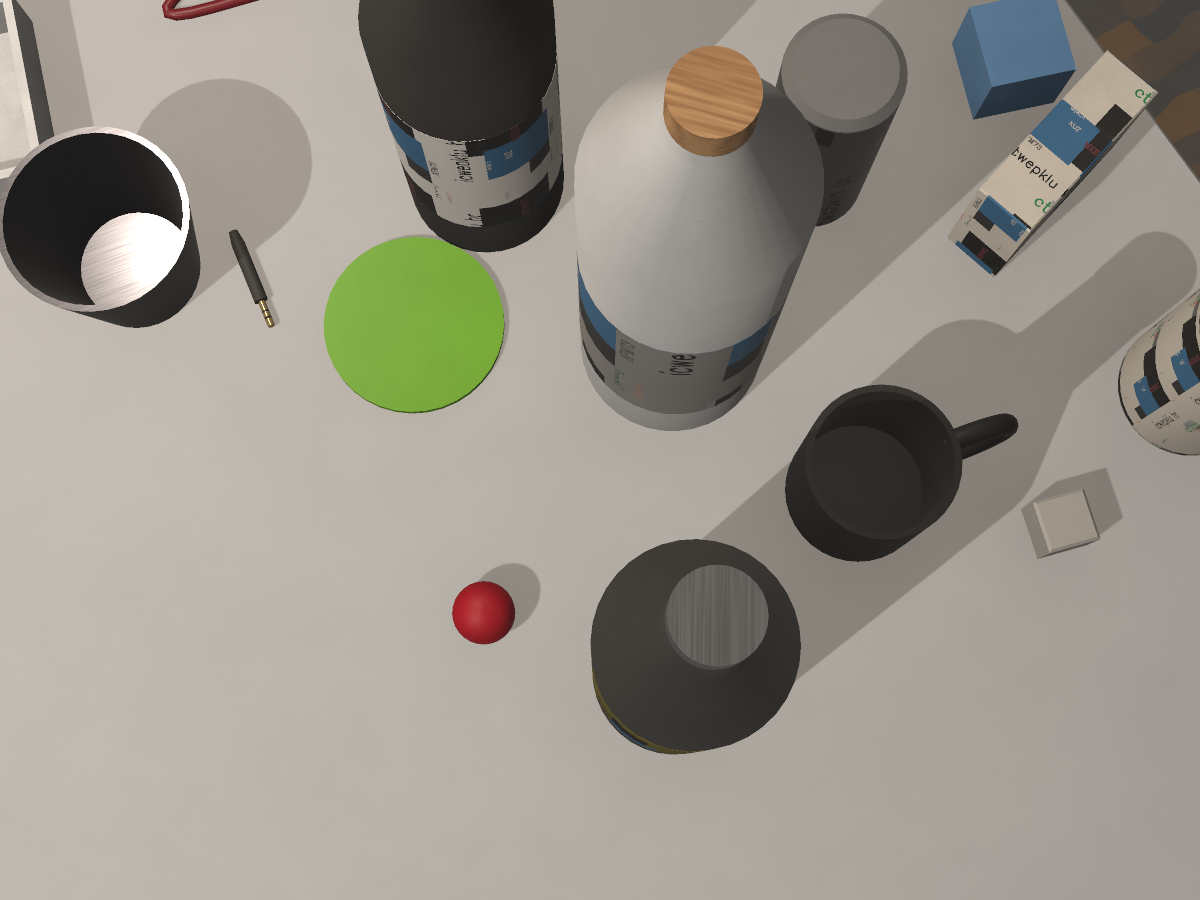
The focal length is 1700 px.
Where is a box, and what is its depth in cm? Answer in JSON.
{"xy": [1051, 163], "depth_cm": 76.6}
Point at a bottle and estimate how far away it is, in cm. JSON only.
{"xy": [689, 235], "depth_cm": 56.5}
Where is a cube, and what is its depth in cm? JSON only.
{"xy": [1012, 55], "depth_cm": 80.9}
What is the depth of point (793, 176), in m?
0.57
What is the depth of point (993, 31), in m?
0.81
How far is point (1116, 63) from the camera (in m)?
0.78
